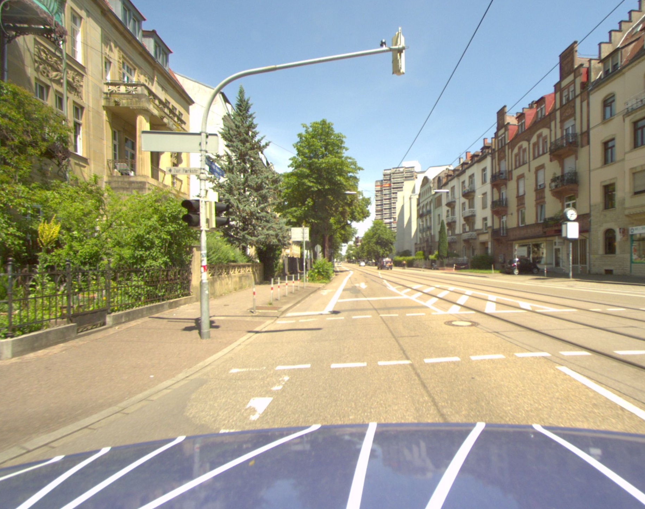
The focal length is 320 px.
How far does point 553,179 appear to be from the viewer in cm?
2778

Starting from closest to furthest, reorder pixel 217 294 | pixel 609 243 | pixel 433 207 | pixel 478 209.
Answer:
pixel 217 294 < pixel 609 243 < pixel 478 209 < pixel 433 207

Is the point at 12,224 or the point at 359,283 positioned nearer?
the point at 12,224

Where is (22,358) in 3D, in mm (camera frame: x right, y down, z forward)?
(-4627, 1657, 5869)

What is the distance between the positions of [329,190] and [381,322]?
18.6 meters

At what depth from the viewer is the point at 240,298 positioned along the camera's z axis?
47.7ft

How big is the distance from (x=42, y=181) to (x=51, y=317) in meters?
8.03

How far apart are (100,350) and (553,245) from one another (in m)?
34.8

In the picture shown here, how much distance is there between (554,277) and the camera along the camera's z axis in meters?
23.0

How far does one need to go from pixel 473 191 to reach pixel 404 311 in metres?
41.0

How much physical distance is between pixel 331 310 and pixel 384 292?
7324 millimetres

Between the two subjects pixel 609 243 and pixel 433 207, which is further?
pixel 433 207

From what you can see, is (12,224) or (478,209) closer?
(12,224)

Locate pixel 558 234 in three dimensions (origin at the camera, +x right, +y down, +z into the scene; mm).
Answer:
(21748, -1878, 26235)

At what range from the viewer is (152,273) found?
998cm

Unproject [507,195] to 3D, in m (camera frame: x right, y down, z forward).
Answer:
(22.82, -7.23, 36.08)

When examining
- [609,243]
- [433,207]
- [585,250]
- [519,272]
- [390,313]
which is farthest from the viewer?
[433,207]

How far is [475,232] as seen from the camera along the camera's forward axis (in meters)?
44.3

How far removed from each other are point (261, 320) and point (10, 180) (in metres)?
7.65

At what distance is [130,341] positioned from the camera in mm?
7351

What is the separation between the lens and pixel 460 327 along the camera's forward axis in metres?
7.26

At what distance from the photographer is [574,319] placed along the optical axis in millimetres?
7546

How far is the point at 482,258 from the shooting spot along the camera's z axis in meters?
38.9
